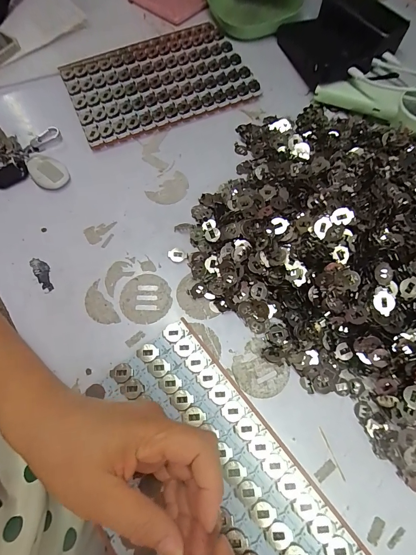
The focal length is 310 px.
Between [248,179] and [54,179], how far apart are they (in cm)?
23.4

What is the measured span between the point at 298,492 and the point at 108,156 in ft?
1.37

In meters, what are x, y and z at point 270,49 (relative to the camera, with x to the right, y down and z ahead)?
(0.094, -0.343, 0.466)

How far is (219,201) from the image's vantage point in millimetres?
363

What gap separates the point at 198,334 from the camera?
312mm

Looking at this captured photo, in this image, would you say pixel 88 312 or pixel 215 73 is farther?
pixel 215 73

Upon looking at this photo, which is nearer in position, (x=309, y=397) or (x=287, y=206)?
(x=309, y=397)

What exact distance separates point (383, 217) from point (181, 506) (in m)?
0.29

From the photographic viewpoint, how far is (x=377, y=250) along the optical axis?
11.36 inches

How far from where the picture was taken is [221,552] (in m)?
0.17

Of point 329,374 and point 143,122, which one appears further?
point 143,122

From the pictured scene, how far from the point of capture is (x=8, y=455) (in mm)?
258

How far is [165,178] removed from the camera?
0.39 meters

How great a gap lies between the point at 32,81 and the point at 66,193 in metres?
0.22

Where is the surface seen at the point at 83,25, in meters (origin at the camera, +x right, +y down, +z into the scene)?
(-0.186, -0.377, 0.463)

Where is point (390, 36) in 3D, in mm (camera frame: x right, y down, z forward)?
(252, -332, 426)

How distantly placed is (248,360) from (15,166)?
367 mm

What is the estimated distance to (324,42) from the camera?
494 millimetres

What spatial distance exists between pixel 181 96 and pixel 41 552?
20.30 inches

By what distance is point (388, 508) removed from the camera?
25.5 centimetres

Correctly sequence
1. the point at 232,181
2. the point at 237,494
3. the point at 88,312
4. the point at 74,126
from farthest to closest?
the point at 74,126, the point at 232,181, the point at 88,312, the point at 237,494

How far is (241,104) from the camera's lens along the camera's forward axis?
426 millimetres

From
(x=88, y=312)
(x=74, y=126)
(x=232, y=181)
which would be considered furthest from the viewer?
(x=74, y=126)
